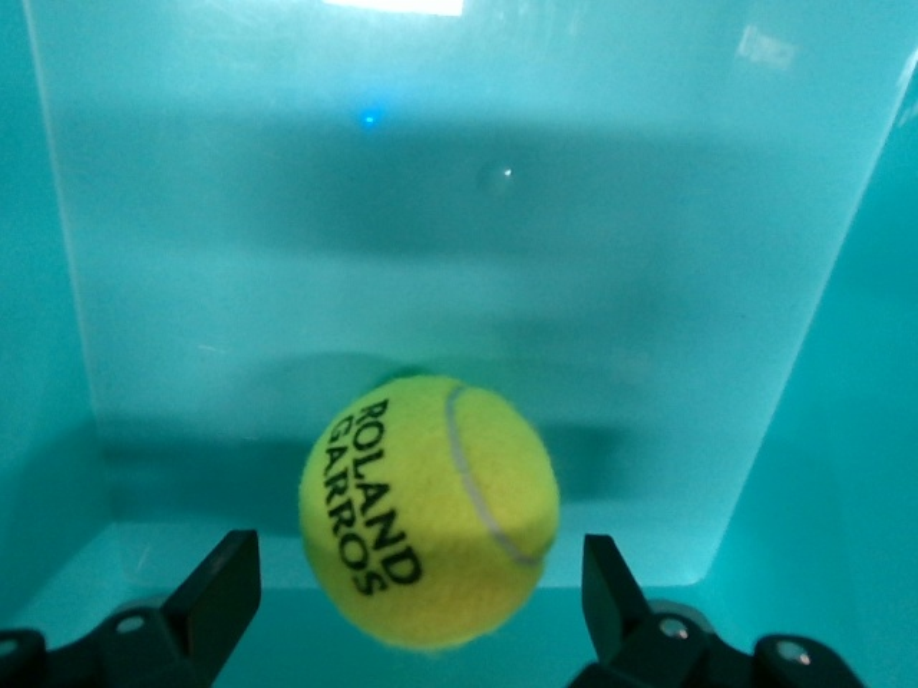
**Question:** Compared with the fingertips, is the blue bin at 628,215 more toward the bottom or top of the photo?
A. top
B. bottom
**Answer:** A.

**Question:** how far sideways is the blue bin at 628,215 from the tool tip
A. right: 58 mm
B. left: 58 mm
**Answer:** A.

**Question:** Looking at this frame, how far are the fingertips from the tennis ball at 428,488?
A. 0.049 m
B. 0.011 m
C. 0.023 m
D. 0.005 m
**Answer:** A.

